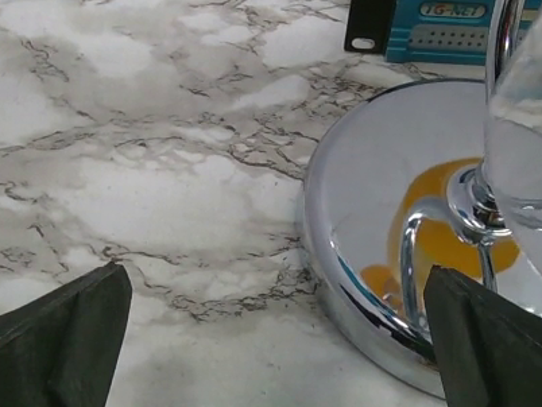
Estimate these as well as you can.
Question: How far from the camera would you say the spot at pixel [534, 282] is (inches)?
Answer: Roughly 7.4 inches.

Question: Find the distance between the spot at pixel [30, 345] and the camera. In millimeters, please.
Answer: Roughly 99 millimeters.

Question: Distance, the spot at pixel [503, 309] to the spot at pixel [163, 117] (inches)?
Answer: Roughly 7.5 inches.

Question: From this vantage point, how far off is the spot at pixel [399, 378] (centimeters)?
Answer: Roughly 18.3 centimeters.

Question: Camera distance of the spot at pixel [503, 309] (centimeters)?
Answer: Roughly 10.5 centimeters.

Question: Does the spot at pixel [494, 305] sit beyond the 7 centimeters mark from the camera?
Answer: Yes.

